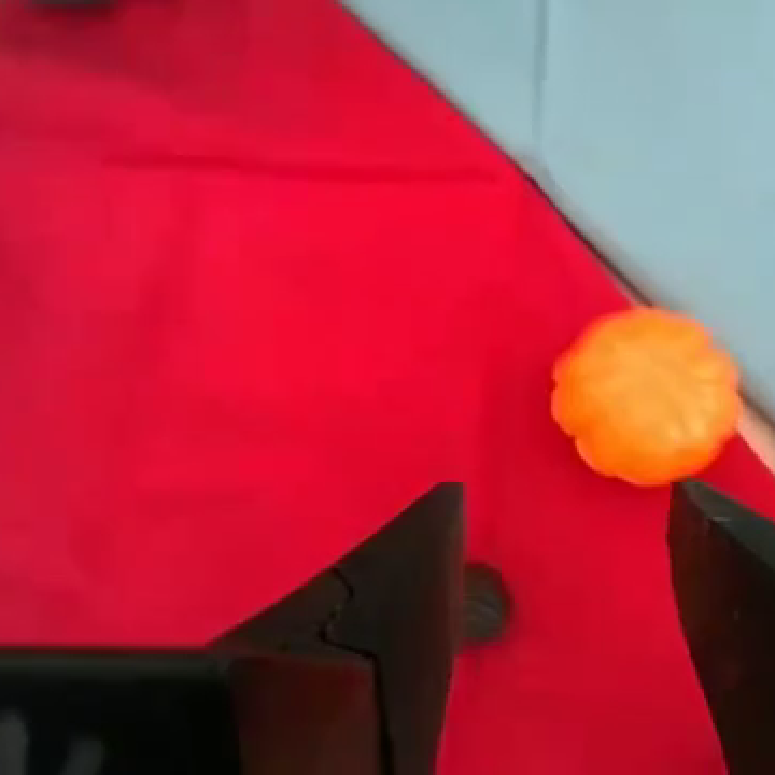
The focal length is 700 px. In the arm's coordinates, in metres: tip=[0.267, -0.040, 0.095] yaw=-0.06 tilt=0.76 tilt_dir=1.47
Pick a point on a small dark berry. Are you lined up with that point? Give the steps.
Small dark berry: pixel (481, 603)
Where the gripper would land if lowered vertically: (515, 593)
Error right in the image ≈ -0.010 m
Error up in the image ≈ -0.004 m
Image right, in the arm's axes = (cos(yaw), sin(yaw)) = (cos(-0.06), sin(-0.06)) = (0.998, -0.060)
Image up, in the arm's axes = (-sin(yaw), cos(yaw)) = (0.060, 0.998)
Move = error right · image right + error up · image up = -0.010 · (0.998, -0.060) + (-0.004) · (0.060, 0.998) = (-0.010, -0.003) m
Goal = tip + move = (0.267, -0.040) + (-0.010, -0.003) = (0.257, -0.043) m
Distance to move = √((-0.010)² + (-0.003)²) = 0.010 m
Lined up (within 0.02 m)? 0.010 < 0.02, so yes
